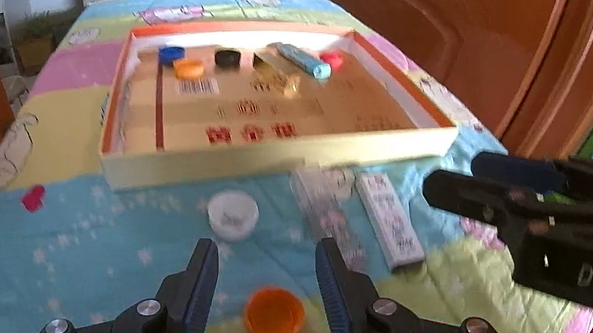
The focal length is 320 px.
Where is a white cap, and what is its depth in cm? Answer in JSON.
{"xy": [231, 214], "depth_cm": 19.2}
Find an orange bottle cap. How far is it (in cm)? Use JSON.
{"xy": [273, 316], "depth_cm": 15.1}
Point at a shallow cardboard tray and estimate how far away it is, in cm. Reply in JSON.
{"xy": [272, 160], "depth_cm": 22.2}
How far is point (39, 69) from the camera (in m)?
1.451
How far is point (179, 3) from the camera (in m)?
0.519
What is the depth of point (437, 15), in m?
0.642
